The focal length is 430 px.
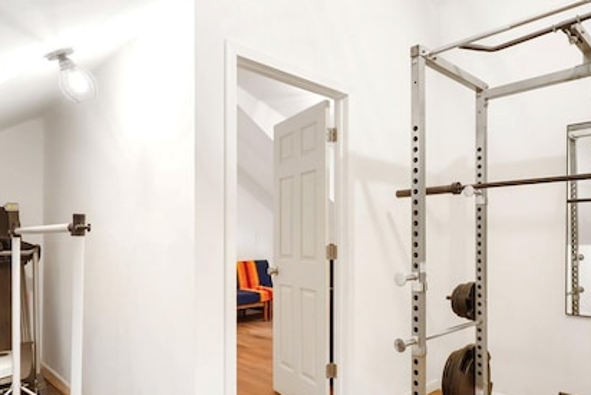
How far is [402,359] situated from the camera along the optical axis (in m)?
2.86

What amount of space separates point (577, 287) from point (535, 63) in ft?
4.91

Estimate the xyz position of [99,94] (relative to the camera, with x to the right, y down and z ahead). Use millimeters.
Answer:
(-1258, -659, 3038)

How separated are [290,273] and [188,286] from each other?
1177mm

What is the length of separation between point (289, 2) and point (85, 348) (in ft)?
8.77

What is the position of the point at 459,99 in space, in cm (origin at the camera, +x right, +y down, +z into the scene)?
(126, -74, 320)

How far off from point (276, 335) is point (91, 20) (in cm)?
232

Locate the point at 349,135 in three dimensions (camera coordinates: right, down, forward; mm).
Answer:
(348, -381, 2697)

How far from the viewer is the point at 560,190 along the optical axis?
2572 mm

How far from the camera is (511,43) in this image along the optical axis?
190 centimetres

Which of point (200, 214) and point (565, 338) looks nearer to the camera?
point (200, 214)

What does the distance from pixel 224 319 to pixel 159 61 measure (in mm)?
1349

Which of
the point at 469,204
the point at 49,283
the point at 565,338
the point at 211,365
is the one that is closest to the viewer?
the point at 211,365

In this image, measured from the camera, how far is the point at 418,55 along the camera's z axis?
2031mm

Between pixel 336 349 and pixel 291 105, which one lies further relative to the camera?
pixel 291 105

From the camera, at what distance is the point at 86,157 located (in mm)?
3268

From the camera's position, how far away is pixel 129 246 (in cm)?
258

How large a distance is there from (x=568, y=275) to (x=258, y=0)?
2.42 m

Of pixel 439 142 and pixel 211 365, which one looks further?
pixel 439 142

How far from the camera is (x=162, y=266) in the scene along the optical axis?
7.26 ft

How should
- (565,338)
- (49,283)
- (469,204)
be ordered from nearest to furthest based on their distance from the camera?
(565,338)
(469,204)
(49,283)

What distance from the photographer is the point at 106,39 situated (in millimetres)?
2413

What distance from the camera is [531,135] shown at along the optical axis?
274 cm
